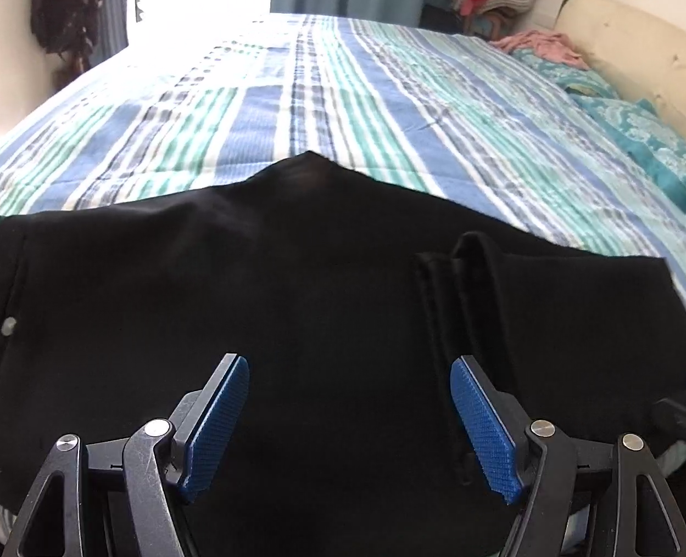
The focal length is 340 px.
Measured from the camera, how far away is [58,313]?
138mm

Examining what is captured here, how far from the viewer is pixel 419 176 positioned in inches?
12.37

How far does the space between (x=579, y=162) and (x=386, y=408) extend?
0.60 m

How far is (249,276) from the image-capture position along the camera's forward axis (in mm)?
181

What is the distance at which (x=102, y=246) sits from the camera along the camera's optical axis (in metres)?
0.16

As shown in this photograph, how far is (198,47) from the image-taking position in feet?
2.15

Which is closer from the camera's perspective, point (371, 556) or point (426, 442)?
point (371, 556)

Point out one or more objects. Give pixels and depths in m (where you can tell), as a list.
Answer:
- cream headboard [682,73]
- striped bed [352,87]: 0.492 m

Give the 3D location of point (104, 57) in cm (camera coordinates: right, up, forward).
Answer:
(-172.7, 156.7, 158.2)

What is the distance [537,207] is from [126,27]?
2792mm

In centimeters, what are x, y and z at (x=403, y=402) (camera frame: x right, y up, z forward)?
(2.8, -5.8, 15.0)

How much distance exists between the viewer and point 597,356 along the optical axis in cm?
18.2

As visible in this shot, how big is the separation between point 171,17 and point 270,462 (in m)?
3.43

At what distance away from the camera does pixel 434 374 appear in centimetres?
16.2

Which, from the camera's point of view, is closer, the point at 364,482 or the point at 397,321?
the point at 364,482

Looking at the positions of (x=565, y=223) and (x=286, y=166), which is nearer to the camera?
(x=286, y=166)

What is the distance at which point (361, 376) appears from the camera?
15.6cm

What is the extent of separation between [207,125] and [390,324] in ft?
1.05
